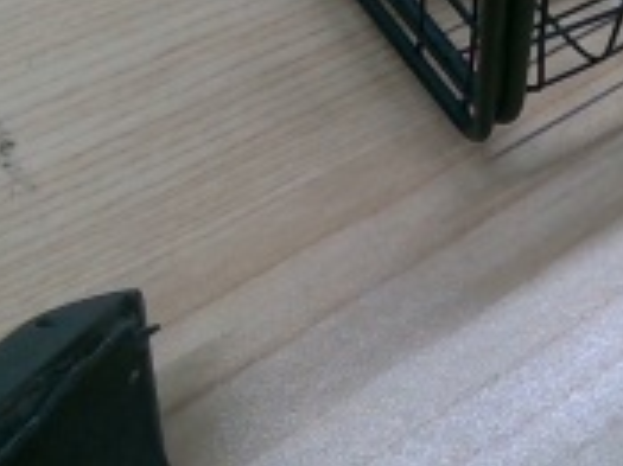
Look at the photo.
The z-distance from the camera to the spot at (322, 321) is 0.11m.
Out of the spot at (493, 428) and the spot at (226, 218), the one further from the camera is the spot at (226, 218).
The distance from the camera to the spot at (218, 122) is 0.13m.
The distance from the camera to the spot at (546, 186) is 0.11m.
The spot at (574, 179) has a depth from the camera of 0.11m.
